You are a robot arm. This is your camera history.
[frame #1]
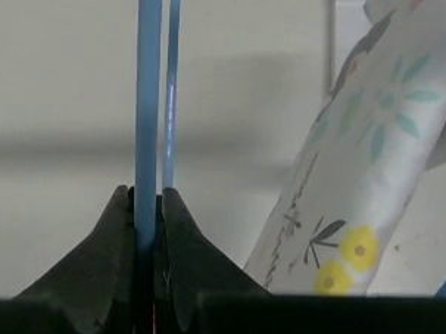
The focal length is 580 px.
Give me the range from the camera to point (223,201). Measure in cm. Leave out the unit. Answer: 49.8
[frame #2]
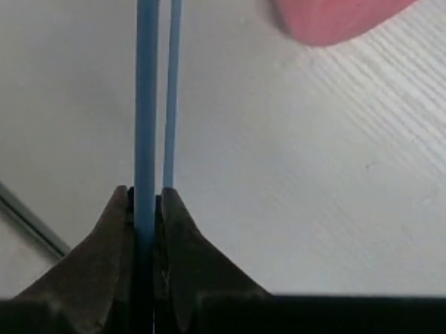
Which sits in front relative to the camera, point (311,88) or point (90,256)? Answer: point (90,256)
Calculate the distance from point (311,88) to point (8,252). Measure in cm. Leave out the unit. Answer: 20.5
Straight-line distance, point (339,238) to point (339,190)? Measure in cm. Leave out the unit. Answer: 2.8
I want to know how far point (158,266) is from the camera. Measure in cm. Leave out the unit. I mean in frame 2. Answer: 9.5
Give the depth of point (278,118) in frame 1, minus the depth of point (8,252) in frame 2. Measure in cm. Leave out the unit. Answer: 16.7
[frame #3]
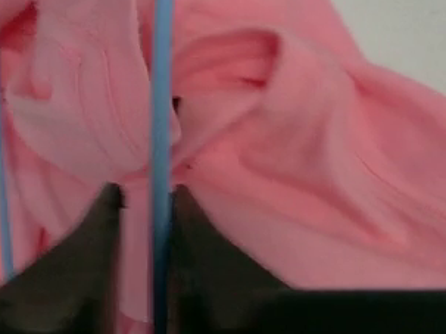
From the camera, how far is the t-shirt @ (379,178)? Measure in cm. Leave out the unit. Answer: 23.0
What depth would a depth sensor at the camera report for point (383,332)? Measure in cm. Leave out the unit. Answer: 3.5
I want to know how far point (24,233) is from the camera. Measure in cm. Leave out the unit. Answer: 23.3
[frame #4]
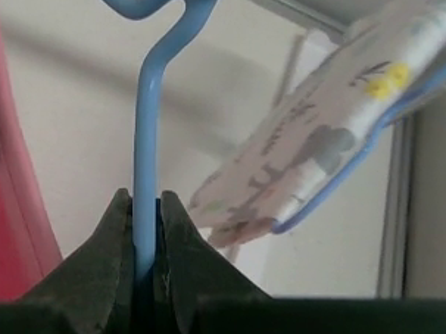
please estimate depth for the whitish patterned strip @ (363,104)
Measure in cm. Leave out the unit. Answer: 29.7
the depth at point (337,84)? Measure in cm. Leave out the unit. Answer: 36.3
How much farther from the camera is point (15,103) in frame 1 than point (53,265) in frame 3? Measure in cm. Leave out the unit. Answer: 40.4
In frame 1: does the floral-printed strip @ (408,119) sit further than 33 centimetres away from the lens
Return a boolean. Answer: false
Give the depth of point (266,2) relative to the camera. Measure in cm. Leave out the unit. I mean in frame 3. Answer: 23.4
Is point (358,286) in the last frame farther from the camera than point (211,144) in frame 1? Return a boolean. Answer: true
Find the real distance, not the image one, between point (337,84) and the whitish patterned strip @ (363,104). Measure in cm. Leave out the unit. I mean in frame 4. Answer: 6.8
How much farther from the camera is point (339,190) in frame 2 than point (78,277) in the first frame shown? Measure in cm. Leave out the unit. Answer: 24.3
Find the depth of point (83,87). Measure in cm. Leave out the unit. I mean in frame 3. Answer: 17.6
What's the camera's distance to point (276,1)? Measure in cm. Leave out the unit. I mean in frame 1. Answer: 53.5
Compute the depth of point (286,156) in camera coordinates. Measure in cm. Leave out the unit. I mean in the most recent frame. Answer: 33.5
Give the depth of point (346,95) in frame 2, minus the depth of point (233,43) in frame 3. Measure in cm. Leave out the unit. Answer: 9.5
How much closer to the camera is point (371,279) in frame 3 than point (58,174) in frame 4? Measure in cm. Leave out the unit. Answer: 29.2
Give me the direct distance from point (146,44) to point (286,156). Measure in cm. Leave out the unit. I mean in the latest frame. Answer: 30.6
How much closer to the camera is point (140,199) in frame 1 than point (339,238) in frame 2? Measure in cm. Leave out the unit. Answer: 21.1
